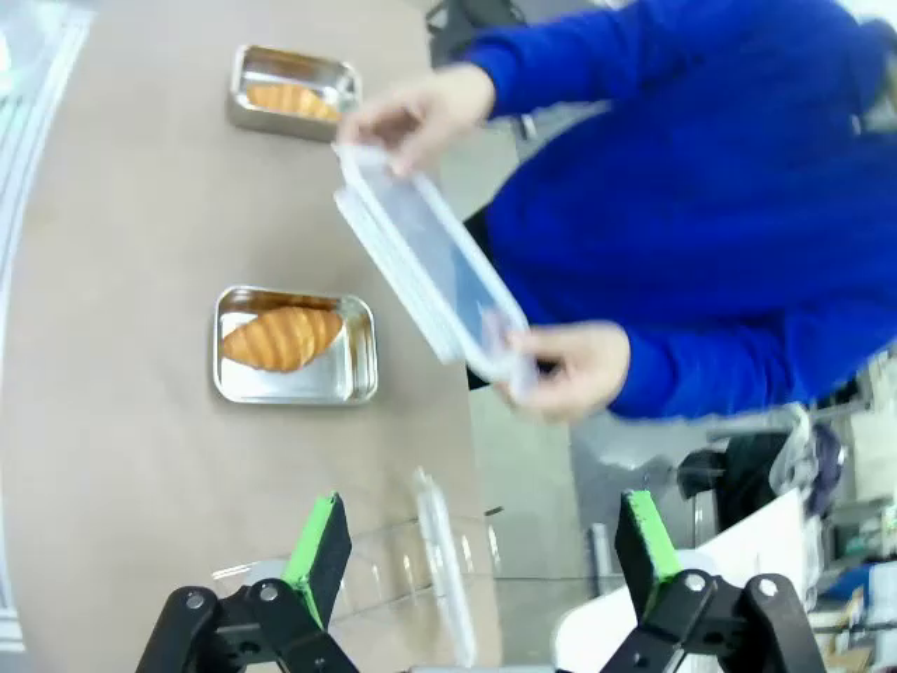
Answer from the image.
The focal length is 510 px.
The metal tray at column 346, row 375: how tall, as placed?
~0.042 m
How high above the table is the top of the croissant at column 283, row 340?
~0.043 m
